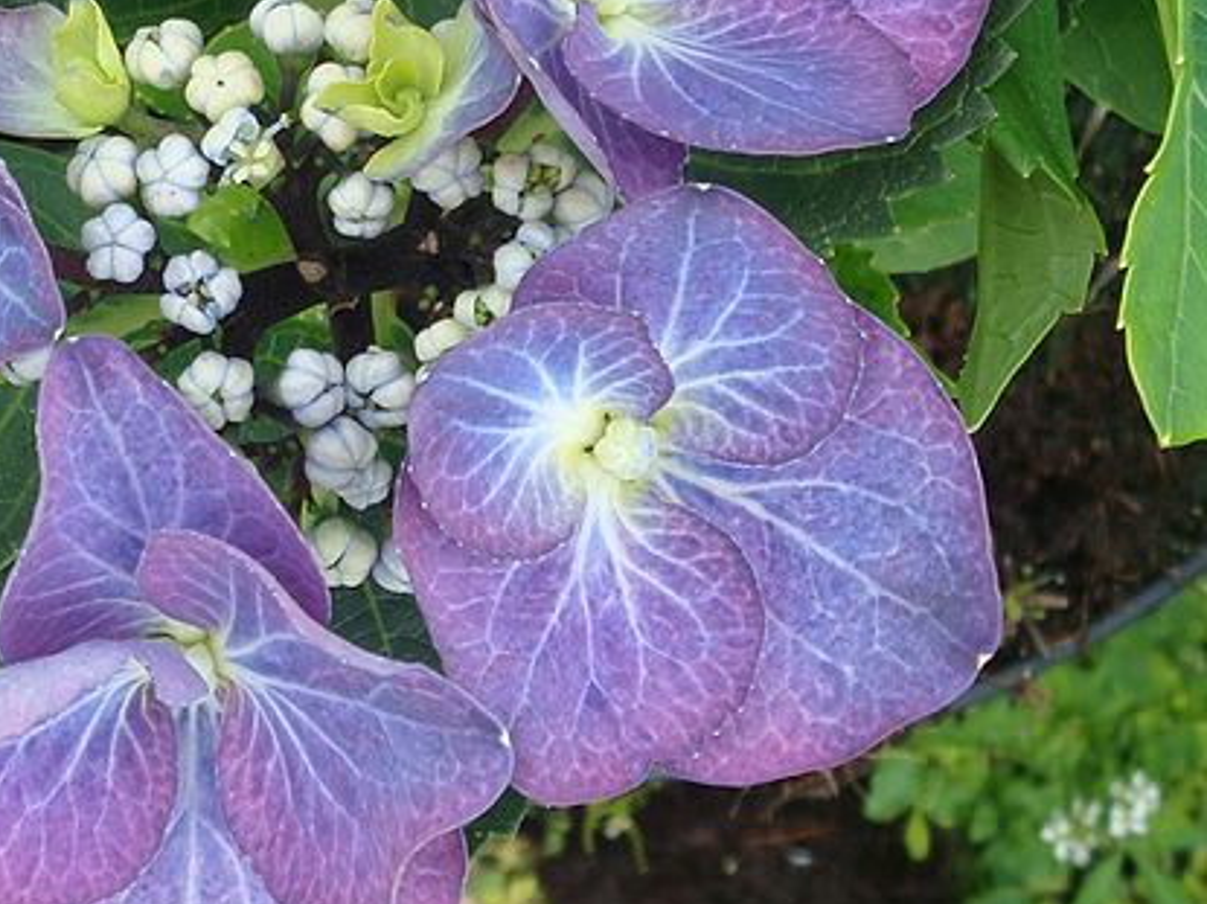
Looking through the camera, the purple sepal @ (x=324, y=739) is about 21 cm away.
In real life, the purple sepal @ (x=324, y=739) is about 3 cm long.
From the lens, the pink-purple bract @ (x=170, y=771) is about 22 cm away.
